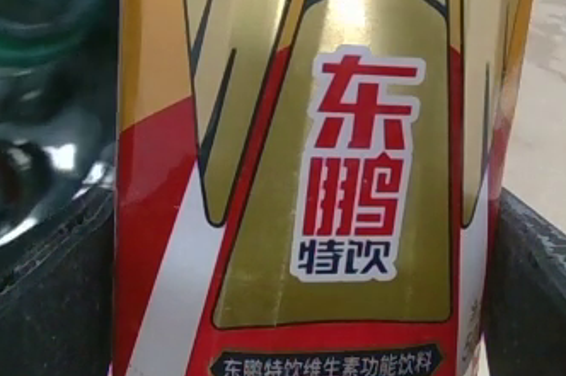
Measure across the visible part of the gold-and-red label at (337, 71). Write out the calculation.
True span: about 5.5 cm
Opposite edges: (121, 65), (515, 77)
Apparent span = sqrt((515 - 121)^2 + (77 - 65)^2) = 394 px
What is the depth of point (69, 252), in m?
0.101
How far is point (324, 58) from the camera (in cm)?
9.3
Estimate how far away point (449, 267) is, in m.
0.104
